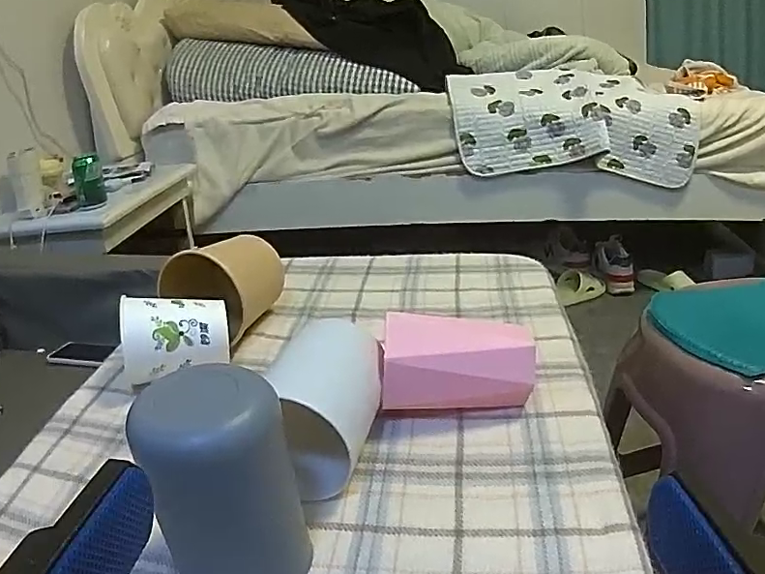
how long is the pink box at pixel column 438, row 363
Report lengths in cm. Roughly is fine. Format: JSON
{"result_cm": 10}
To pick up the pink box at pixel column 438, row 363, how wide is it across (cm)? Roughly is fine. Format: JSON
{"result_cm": 6}
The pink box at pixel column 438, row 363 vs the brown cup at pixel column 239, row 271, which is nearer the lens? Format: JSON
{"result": "pink box"}
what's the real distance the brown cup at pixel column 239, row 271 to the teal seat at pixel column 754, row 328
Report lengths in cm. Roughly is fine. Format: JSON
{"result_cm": 50}
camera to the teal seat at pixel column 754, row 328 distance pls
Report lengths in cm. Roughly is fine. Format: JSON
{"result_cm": 54}
